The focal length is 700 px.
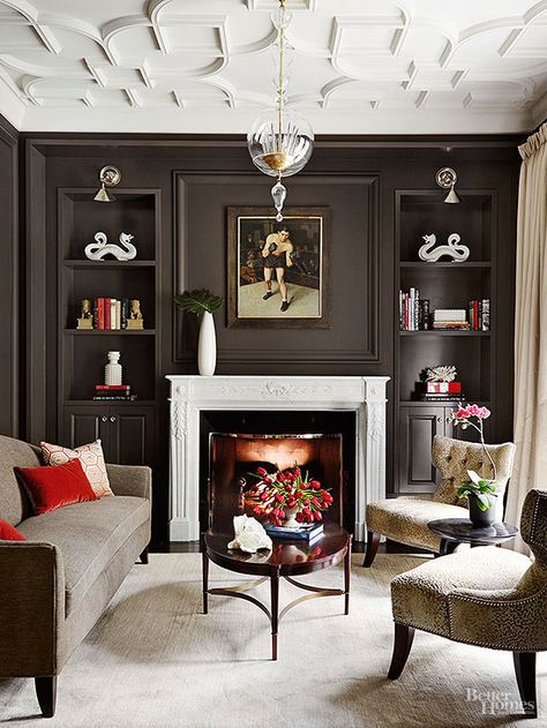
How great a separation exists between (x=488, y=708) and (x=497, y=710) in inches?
1.3

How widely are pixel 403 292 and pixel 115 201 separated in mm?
2280

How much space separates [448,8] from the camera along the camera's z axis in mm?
3473

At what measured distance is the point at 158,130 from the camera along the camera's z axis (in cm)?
493

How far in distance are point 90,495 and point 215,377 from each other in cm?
132

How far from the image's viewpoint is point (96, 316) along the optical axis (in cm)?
526

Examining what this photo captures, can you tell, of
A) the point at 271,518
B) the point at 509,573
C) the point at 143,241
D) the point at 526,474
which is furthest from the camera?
the point at 143,241

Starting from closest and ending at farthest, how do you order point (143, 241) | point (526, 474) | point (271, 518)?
point (271, 518), point (526, 474), point (143, 241)

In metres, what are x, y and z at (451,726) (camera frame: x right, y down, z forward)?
(0.64, 1.29, 2.51)

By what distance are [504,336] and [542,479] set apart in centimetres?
122

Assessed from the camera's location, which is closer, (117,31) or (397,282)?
(117,31)

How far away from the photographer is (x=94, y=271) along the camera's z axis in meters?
5.40

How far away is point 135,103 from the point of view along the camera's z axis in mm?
4758

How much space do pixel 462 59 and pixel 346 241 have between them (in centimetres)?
153

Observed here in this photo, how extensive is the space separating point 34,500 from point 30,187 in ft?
7.65

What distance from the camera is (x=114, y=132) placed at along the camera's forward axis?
16.2 feet

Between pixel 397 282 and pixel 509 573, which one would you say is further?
pixel 397 282

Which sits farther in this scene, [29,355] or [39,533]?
[29,355]

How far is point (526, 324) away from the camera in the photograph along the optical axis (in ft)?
15.2

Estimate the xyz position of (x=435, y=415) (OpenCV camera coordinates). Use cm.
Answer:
(119, 38, 515)

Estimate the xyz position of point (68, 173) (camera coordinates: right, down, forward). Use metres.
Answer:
(-1.49, -1.39, 5.14)

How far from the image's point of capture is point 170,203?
5.12m

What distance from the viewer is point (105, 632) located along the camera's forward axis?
3.32m
